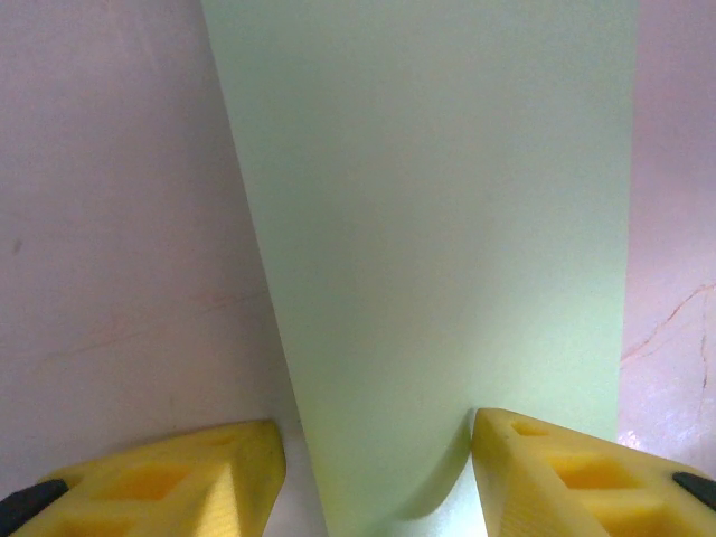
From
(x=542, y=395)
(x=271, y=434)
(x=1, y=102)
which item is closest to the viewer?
(x=1, y=102)

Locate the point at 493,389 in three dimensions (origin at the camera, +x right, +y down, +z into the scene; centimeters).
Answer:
(3.3, 3.0, 10.7)

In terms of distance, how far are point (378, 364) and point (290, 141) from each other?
0.049 metres

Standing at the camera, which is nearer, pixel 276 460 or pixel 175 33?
pixel 175 33

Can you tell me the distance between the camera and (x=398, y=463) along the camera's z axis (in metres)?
0.103

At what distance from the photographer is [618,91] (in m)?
0.096

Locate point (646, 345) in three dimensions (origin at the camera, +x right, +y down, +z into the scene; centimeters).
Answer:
(8.1, 2.2, 12.3)

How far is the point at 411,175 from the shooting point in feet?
0.278

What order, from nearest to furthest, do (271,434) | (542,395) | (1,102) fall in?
(1,102) → (271,434) → (542,395)

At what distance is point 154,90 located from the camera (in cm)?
6.7

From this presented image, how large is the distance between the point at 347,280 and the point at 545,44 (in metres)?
0.062

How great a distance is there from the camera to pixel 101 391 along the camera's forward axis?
7.6cm

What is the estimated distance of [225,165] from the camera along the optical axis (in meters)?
0.073

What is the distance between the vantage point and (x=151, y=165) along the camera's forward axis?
69mm

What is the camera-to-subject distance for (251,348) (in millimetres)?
83

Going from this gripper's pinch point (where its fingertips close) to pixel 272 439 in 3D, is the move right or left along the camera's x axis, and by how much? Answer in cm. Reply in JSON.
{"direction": "left", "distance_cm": 1.9}

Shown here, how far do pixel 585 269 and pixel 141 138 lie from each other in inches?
3.92

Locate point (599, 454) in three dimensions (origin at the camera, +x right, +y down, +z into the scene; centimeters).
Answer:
(3.8, 3.0, 7.0)

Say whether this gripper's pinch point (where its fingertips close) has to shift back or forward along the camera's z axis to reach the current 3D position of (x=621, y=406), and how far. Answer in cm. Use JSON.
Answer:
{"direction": "forward", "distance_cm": 3.3}

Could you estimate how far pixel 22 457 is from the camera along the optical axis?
7.4 centimetres

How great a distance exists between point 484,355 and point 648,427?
0.241 feet

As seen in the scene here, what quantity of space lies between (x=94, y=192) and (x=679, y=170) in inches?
5.09

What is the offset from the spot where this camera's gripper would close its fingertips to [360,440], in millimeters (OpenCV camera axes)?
(-1, 3, 4)

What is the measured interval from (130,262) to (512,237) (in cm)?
7.6

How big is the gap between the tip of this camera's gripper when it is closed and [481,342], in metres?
0.033

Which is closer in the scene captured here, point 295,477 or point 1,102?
point 1,102

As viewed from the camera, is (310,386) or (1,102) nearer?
(1,102)
